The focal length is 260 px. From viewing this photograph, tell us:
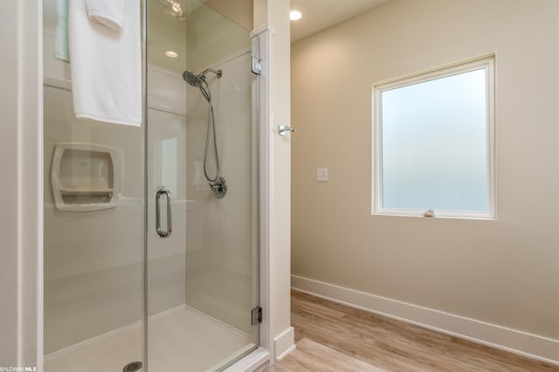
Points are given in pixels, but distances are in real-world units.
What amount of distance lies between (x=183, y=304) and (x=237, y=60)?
1974 millimetres

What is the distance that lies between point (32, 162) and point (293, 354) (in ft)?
5.76

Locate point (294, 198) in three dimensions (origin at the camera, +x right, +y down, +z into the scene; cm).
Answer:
(17, 14, 291)

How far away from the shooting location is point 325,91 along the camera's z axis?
267 cm

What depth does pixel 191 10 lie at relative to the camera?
2.02 metres

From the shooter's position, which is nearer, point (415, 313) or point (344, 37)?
point (415, 313)

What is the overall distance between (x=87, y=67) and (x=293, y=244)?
2378mm

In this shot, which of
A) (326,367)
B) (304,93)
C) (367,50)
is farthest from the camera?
(304,93)

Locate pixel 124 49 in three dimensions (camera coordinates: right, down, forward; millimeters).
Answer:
(-674, -595, 1143)

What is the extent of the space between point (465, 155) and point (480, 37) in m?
0.84

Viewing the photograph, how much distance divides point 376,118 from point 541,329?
1886 millimetres

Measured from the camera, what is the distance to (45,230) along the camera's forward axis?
1643mm

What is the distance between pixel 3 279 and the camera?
2.51 ft

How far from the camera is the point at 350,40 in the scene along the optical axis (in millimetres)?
2500

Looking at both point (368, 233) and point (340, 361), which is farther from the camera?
point (368, 233)

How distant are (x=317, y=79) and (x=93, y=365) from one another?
9.58ft

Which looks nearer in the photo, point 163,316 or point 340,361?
point 340,361

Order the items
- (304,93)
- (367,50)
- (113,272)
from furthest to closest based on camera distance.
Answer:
(304,93) > (367,50) > (113,272)

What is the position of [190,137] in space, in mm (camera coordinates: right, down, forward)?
(-733, -401, 2172)

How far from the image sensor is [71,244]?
176 centimetres

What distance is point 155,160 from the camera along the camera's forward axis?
197 cm

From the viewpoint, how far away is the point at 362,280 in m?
2.42

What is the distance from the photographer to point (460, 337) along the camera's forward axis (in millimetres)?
1919
